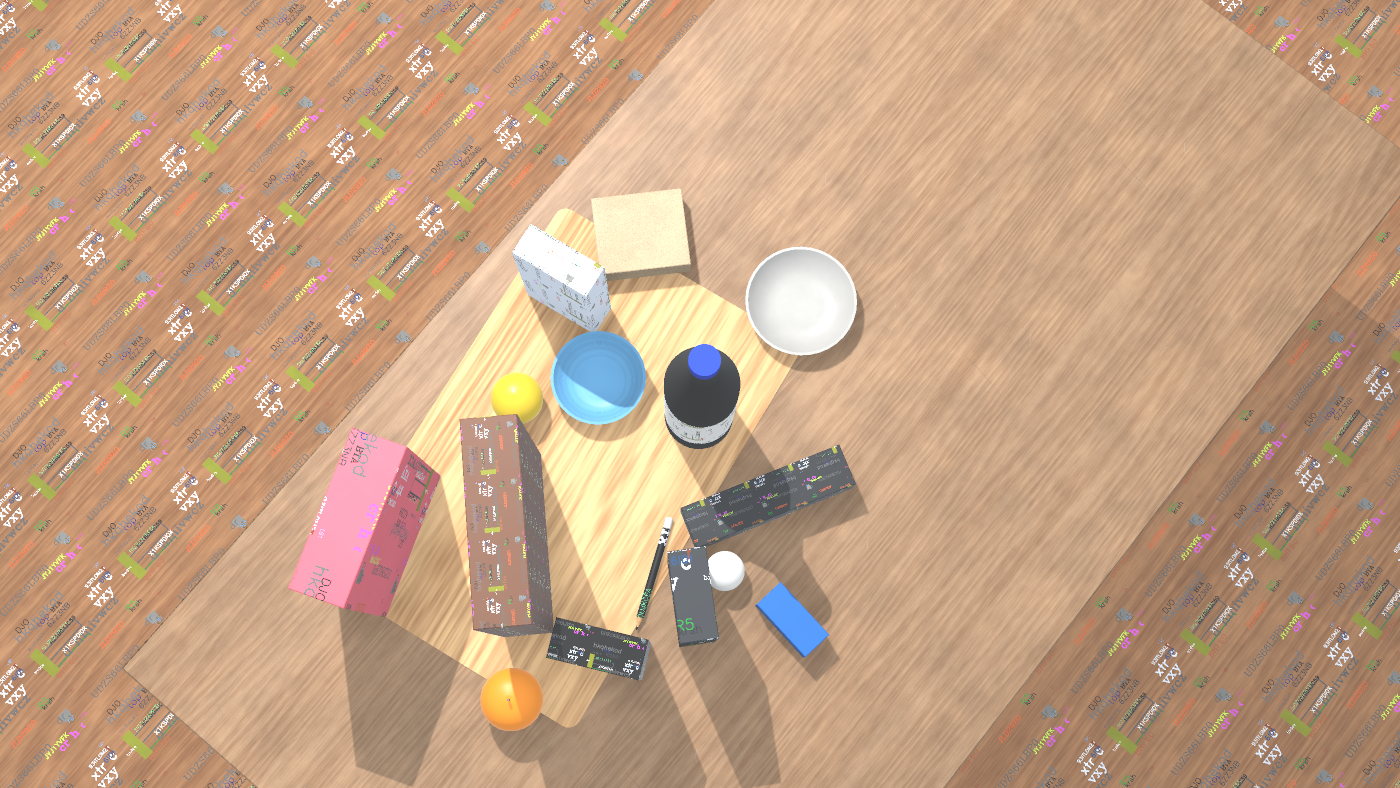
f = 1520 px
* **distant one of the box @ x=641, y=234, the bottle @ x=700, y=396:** box
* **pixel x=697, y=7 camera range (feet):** 8.4
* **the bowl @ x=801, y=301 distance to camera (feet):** 5.6
